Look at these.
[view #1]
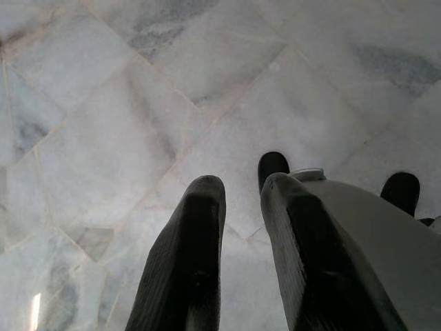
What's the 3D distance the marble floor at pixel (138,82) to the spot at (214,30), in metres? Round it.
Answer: 0.22 m
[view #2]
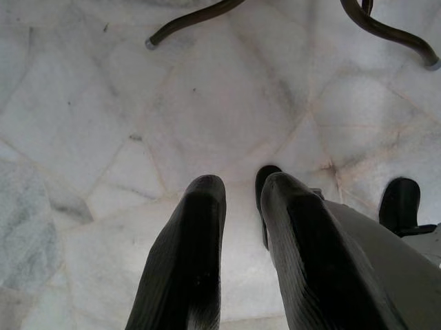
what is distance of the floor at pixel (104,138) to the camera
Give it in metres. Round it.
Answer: 0.70 m
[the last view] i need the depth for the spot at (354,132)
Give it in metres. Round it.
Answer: 0.64 m
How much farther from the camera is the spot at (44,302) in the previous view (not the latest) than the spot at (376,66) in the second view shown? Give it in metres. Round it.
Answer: 0.10 m
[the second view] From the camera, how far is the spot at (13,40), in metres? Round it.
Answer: 0.74 m
